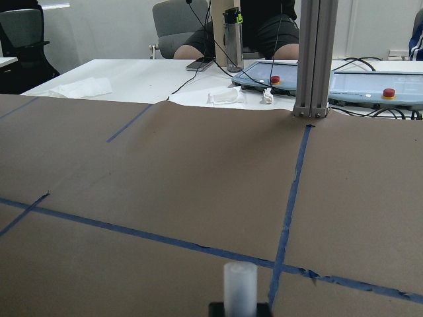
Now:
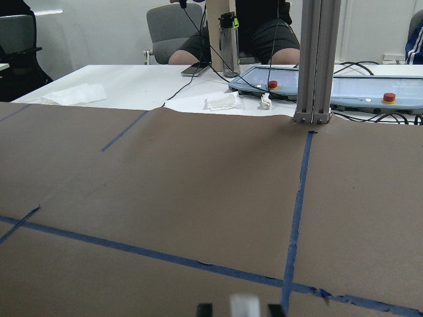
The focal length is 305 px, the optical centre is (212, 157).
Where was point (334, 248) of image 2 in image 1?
[324, 234]
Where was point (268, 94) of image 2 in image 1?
[270, 88]
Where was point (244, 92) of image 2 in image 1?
[247, 87]
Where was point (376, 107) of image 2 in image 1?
[376, 102]
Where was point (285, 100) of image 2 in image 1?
[286, 95]
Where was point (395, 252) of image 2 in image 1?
[381, 238]
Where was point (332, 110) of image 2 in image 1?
[331, 105]
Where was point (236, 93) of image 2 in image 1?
[239, 88]
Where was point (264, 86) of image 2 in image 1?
[267, 81]
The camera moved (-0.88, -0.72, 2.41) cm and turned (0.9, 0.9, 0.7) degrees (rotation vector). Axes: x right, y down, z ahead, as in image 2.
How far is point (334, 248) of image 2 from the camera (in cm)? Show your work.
Same point in image 1: (324, 234)
Lens distortion: small
With the camera's turn undone = (324, 234) rotated by (-0.9, -0.9, -0.7) degrees = (320, 237)
Shift in x = 320 - 334 = -14 px
Pixels from centre = 320 - 212 = 108 px
Depth = (focal length * move right - pixels from centre * move ahead) / shift = (305 * (-0.88) - 108 * 2.41) / (-14) = (-268.4 - 260.28) / (-14) = -528.68 / (-14) = 37.8 cm
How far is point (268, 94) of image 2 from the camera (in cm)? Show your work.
Same point in image 1: (270, 88)
Lens distortion: small
With the camera's turn undone = (270, 88) rotated by (-0.9, -0.9, -0.7) degrees = (264, 93)
Shift in x = 264 - 268 = -4 px, too small to triangulate
Estimated depth: about 97.4 cm
